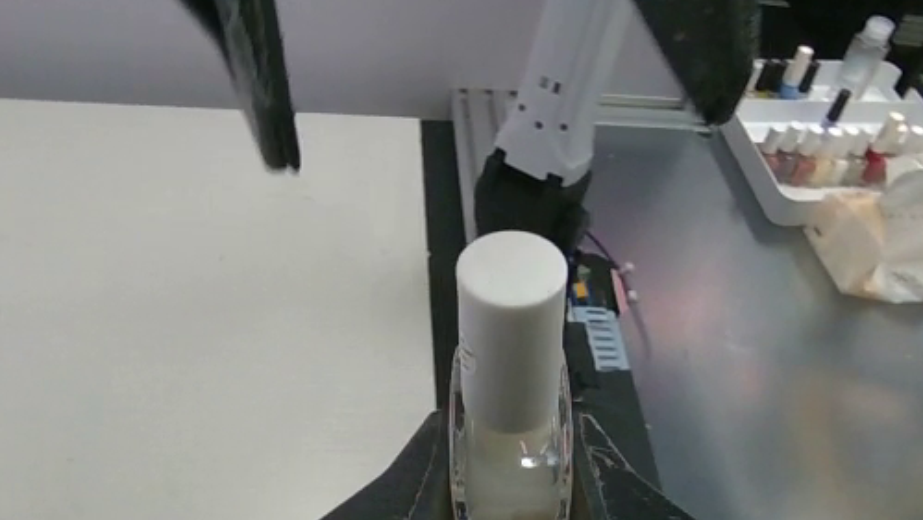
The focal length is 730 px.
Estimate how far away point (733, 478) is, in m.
0.57
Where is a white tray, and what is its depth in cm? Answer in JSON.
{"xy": [787, 204], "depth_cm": 75.0}
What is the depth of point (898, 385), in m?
0.66
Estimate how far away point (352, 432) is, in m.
0.55
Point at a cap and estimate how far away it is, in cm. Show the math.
Pixel: (511, 274)
Opposite edges: (459, 332), (561, 332)
Apparent span = 561 - 459 = 102 px
Actual span ≈ 1.5 cm
Depth = focal length × actual span / apparent span = 730 × 1.5 / 102 = 10.7 cm
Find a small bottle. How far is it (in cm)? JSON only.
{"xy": [790, 84], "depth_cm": 86.6}
